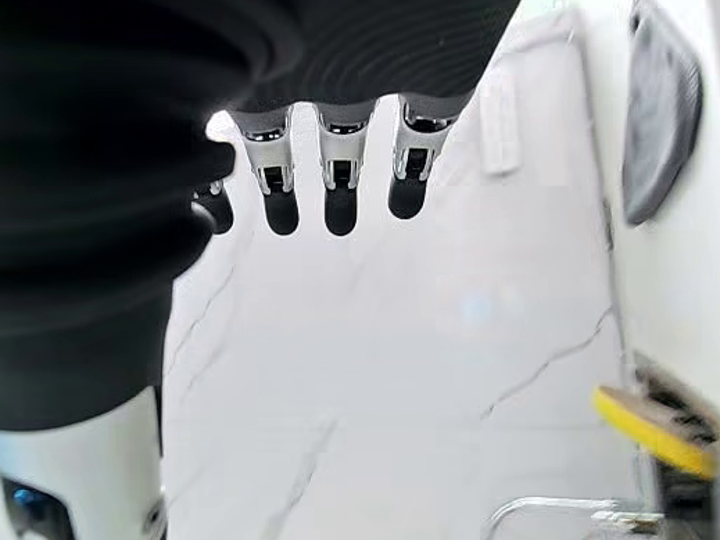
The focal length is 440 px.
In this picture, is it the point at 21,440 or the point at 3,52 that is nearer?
the point at 3,52

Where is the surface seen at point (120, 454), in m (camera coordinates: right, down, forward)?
(-0.039, 0.030, 0.068)

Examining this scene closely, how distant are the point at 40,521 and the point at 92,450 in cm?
1.6

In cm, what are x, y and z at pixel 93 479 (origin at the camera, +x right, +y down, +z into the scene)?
(-4.3, 3.3, 6.7)

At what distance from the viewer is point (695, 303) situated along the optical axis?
0.526 metres

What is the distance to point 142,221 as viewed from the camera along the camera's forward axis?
5.9cm

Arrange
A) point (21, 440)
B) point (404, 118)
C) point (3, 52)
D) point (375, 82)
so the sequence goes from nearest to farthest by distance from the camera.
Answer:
point (3, 52)
point (21, 440)
point (375, 82)
point (404, 118)

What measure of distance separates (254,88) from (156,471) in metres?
0.070

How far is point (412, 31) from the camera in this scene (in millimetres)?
77

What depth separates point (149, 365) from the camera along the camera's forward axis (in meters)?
0.070

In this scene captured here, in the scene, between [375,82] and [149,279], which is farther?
[375,82]

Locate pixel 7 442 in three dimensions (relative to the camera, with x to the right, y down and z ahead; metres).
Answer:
(-0.052, 0.026, 0.061)

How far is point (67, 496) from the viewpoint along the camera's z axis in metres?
0.066

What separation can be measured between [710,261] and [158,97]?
1.828 ft

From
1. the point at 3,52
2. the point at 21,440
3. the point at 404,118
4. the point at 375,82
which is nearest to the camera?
the point at 3,52

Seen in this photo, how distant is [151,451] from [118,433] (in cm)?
1.1

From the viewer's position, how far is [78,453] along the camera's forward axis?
64 millimetres

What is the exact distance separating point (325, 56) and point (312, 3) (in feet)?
0.050

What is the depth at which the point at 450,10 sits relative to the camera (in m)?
0.074

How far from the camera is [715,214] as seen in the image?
17.52 inches

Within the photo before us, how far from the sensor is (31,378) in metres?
0.056
